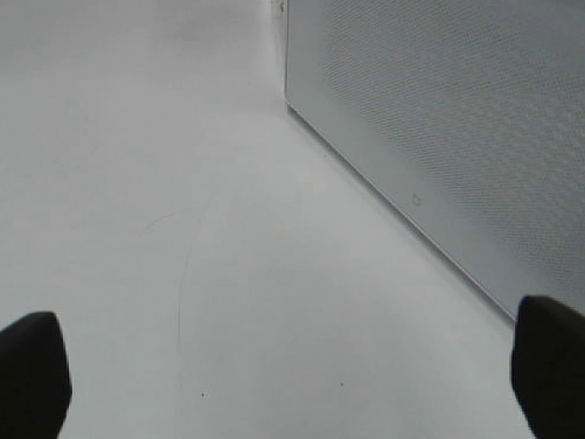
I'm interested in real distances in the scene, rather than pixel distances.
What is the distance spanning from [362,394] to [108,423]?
0.15 m

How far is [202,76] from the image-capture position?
54.9 cm

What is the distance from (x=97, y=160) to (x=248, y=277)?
0.573 ft

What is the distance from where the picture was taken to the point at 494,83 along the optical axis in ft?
1.02

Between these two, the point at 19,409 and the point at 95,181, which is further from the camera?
the point at 95,181

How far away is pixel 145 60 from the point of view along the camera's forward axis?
566 millimetres

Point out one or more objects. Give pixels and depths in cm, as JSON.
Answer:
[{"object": "microwave door", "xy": [505, 112], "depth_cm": 31.2}]

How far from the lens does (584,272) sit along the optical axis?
312 millimetres

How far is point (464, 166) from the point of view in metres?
0.36

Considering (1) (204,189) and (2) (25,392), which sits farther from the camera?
(1) (204,189)

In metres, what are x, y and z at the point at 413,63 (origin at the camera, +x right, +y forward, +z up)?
(0.075, 0.357, 0.096)

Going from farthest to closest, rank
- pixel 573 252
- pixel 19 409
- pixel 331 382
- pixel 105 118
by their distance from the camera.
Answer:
pixel 105 118, pixel 331 382, pixel 573 252, pixel 19 409

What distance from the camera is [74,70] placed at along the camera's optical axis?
556mm

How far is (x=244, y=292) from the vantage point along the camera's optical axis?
395 millimetres

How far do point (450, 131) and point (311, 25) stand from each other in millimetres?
148

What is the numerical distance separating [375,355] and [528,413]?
252mm

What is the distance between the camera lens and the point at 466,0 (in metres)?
0.30

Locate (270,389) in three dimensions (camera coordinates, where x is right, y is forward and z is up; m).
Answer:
(-0.013, 0.351, -0.103)
